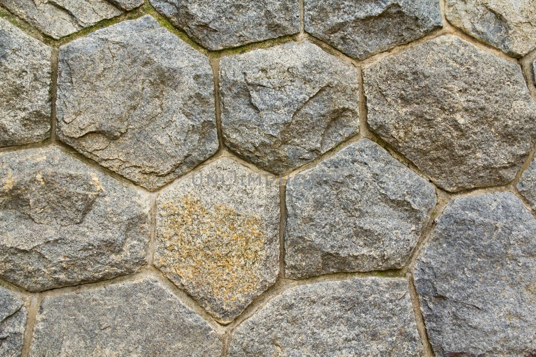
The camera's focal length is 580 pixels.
Q1. 0.6m of clearance, enough for the gray stone block at [137, 101]? Answer yes or no.
A1. yes

Q2. Looking at this photo, what's the depth of the gray stone block at [137, 101] in m?
A2. 1.25m

